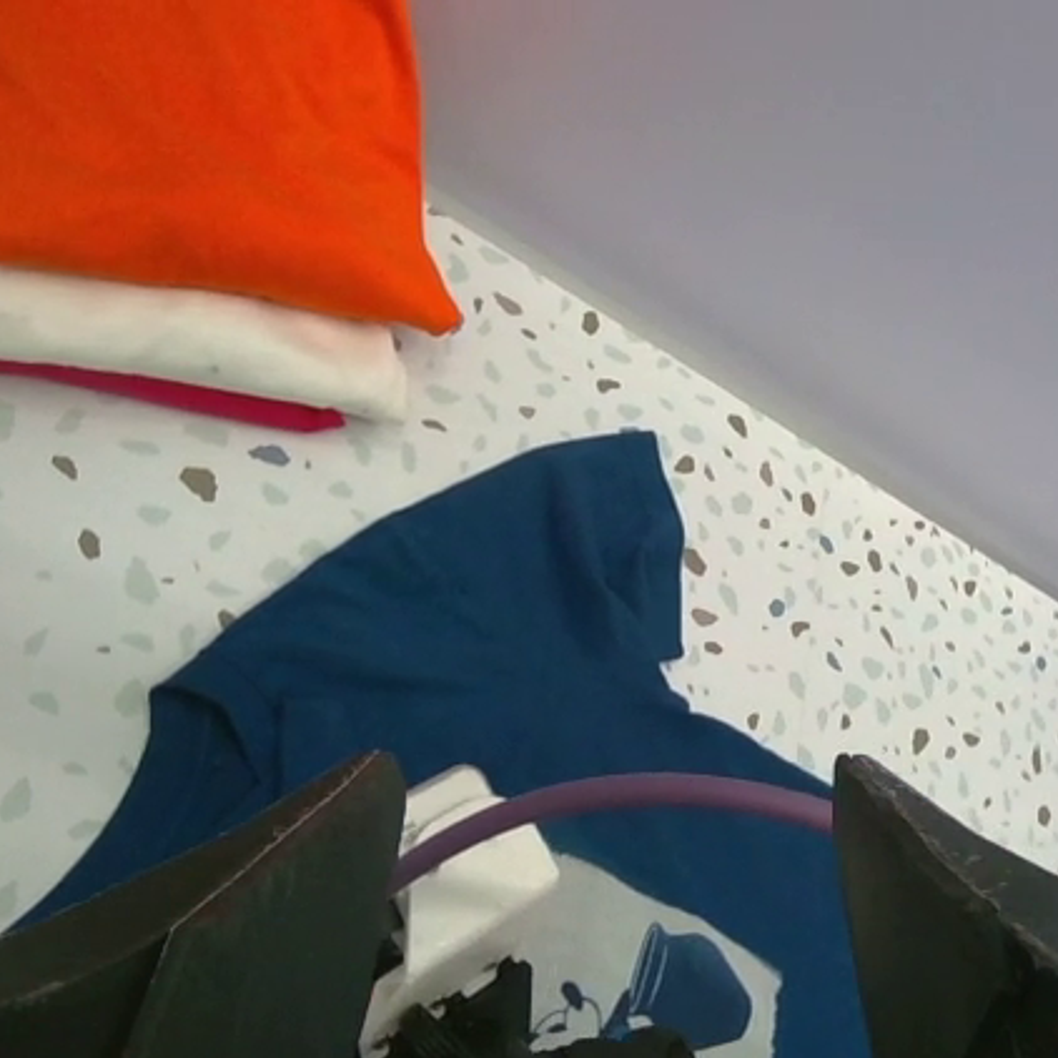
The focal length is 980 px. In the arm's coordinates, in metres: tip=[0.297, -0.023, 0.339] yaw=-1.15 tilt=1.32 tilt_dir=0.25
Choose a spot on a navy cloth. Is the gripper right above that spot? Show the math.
Navy cloth: pixel (492, 628)
Spot straight below the gripper: (190, 947)
Gap right in the picture ≈ 0.121 m
Gap up in the picture ≈ 0.170 m
Picture right, in the arm's axes = (cos(yaw), sin(yaw)) = (cos(-1.15), sin(-1.15)) = (0.408, -0.913)
Picture up, in the arm's axes = (-sin(yaw), cos(yaw)) = (0.913, 0.408)
Move = gap right × picture right + gap up × picture up = 0.121 × (0.408, -0.913) + 0.170 × (0.913, 0.408) = (0.205, -0.041) m
New position = tip + move = (0.297, -0.023) + (0.205, -0.041) = (0.502, -0.064) m
Length of the move = √(0.205² + (-0.041)²) = 0.209 m
Lined up (within 0.02 m)? 0.209 ≥ 0.02, so no
